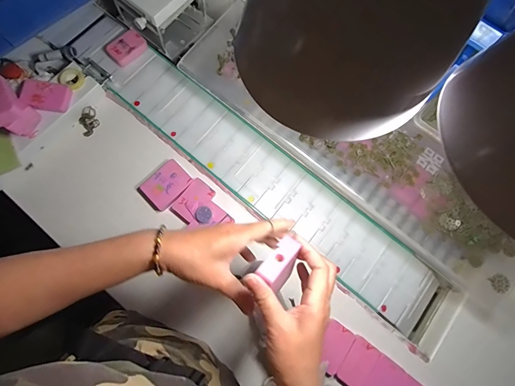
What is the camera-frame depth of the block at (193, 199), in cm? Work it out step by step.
Edge pixels: (210, 188), (183, 221)
True size parallel to the image plane ≈ 7.6 cm
Size in pixels = √((210 − 183)² + (221 − 188)²) = 43 px
Focal length ≈ 320 px
Depth = focal length × true size / size in pixels = 320 × 7.6 / 43 = 56.6 cm
